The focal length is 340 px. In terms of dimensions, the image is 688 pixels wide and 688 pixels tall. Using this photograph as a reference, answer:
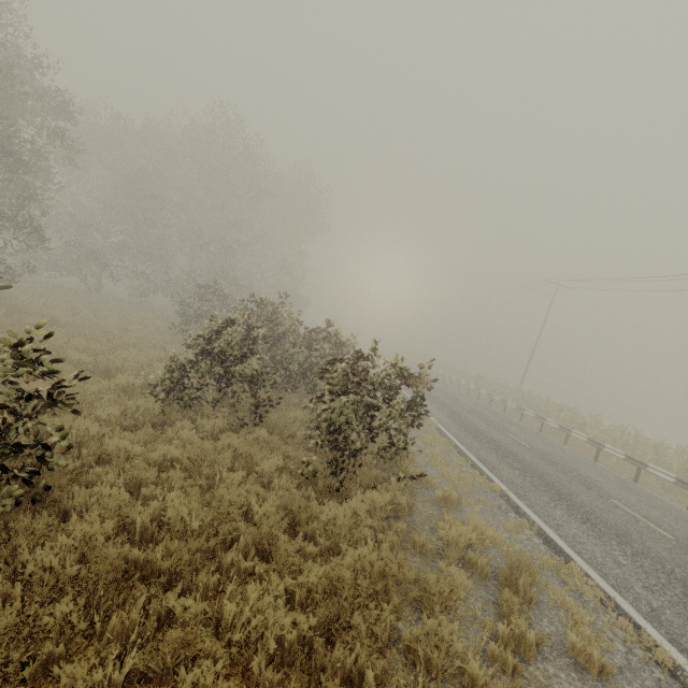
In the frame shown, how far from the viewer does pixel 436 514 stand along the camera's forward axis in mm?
6898

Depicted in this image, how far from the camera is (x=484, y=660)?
151 inches

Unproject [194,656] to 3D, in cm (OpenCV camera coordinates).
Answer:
(-143, 297, 327)

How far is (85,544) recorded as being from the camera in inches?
147

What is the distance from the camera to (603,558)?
6445mm

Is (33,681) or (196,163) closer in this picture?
(33,681)

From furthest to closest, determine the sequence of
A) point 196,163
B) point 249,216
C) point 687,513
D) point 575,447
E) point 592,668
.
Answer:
point 249,216 → point 196,163 → point 575,447 → point 687,513 → point 592,668

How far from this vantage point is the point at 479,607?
15.1 ft

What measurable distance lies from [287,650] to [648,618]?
539cm

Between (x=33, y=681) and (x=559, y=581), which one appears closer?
(x=33, y=681)

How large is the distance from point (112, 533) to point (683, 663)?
7.16 meters

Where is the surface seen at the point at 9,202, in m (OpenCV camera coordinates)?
(-14.34, -6.05, 14.73)

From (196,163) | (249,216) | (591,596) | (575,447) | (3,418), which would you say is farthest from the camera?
(249,216)

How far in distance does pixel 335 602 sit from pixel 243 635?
101 cm

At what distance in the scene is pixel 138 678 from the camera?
2.96 meters

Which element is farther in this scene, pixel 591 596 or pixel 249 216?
pixel 249 216

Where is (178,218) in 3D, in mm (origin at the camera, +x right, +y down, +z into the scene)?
(-13259, -10063, 27641)

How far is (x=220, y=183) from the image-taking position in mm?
26703

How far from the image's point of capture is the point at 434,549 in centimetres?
546

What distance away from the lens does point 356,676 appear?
3.34 meters

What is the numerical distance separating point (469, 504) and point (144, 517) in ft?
21.0

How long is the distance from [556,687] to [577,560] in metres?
3.15
